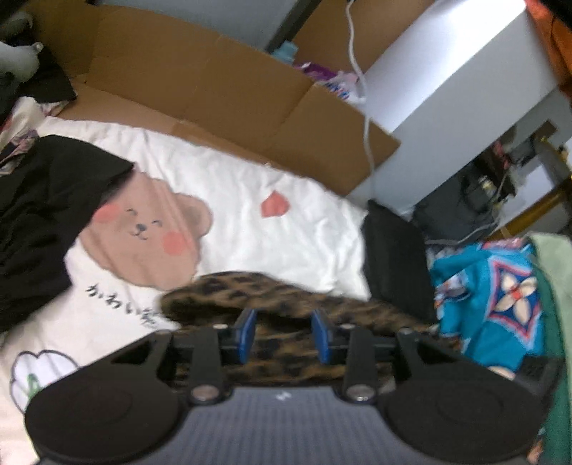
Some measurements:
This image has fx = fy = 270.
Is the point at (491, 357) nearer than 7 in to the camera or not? no
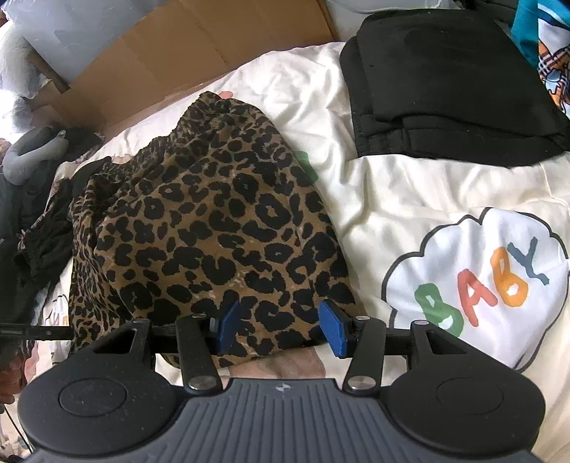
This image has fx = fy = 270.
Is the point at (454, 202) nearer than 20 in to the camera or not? yes
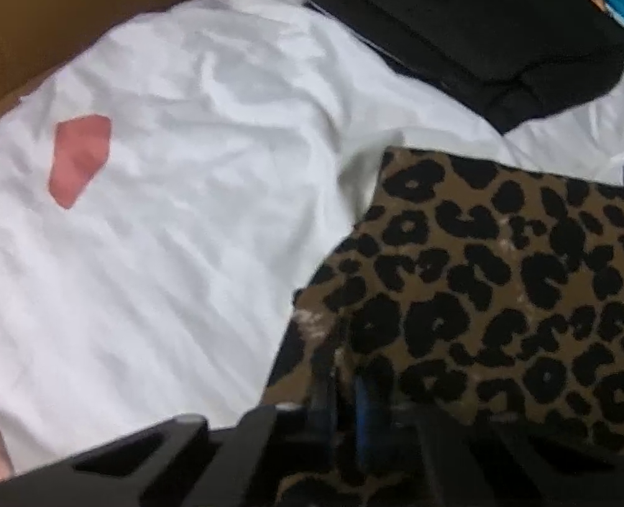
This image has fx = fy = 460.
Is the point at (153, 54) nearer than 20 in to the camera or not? yes
